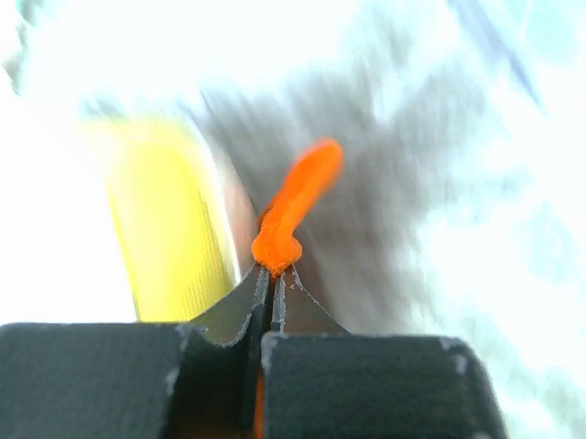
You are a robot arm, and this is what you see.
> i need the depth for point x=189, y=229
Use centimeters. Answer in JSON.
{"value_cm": 19.8}
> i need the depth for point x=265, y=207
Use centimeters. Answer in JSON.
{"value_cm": 27.2}
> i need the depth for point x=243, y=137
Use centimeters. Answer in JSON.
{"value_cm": 26.7}
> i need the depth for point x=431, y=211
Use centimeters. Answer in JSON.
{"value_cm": 21.0}
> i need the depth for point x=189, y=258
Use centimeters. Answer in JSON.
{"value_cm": 19.8}
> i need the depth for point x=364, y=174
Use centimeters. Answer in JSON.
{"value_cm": 22.6}
